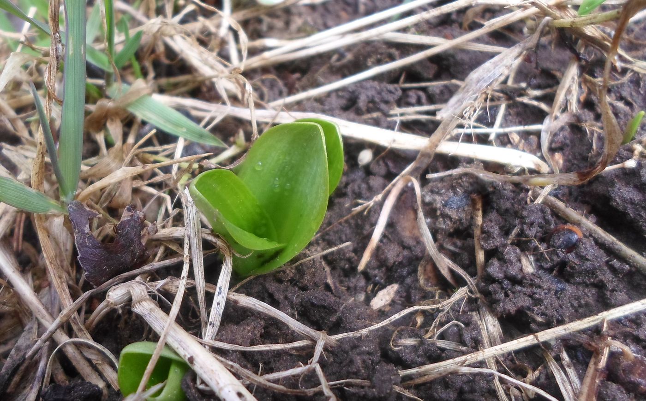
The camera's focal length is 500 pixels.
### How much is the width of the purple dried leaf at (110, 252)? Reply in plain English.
I'd put it at 0.7 inches.

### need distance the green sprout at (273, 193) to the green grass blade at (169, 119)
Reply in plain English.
Looks like 1.6 inches.

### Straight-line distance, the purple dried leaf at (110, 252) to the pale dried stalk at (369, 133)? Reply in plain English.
It's about 2.7 inches.

